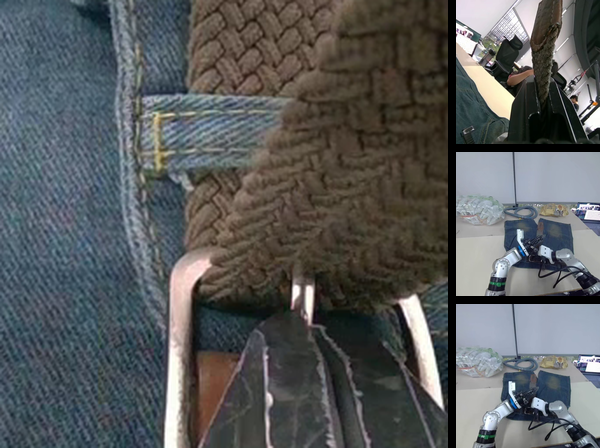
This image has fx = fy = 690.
(1) Ranking the silvery buckle at 177,370 and the point at 426,191 by distance from the camera, which comes out farther?
Solution: silvery buckle at 177,370
(2) Figure out whether the point at 445,422 or the point at 186,303 is nearer the camera.
Solution: point at 445,422
(3) Could you check which is nearer to the camera, the point at 212,14 or the point at 170,438?
Solution: point at 170,438
